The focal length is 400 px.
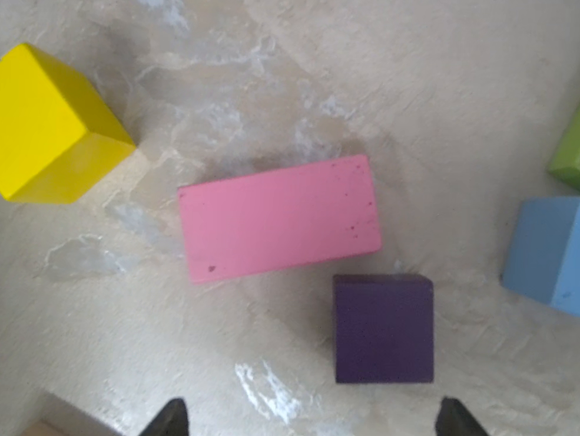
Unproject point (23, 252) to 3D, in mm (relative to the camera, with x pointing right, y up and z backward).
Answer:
(-93, -11, -146)

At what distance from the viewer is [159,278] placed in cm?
14.3

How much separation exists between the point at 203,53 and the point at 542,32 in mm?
121

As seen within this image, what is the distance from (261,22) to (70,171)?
7.8 cm

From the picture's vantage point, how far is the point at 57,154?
11.3 centimetres

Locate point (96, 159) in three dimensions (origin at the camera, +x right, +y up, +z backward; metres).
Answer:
(-0.061, 0.017, -0.129)

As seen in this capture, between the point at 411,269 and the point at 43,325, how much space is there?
0.426 feet

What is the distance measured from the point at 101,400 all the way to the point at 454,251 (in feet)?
0.43

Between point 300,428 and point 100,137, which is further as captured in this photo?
point 300,428

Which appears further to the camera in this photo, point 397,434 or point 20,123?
point 397,434

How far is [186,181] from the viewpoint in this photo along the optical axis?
5.60 inches

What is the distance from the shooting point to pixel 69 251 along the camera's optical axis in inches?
5.70

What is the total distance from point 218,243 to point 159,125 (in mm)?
48

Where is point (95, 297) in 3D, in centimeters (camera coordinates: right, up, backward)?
(-6.7, -2.6, -14.4)

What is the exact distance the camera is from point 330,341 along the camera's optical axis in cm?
14.0

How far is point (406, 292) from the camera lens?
0.403 ft

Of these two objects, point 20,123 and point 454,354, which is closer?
point 20,123

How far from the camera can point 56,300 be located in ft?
0.48

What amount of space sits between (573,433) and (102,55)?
0.21 meters

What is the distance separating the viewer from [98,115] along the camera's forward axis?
0.13 meters

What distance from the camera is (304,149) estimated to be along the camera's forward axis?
0.457 ft
